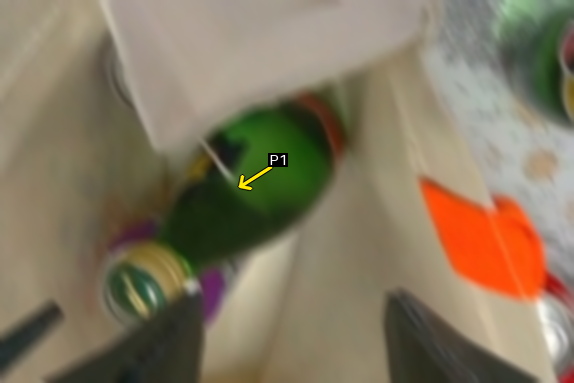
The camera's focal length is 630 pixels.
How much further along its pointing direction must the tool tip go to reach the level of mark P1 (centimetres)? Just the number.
11.8
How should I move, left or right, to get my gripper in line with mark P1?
left
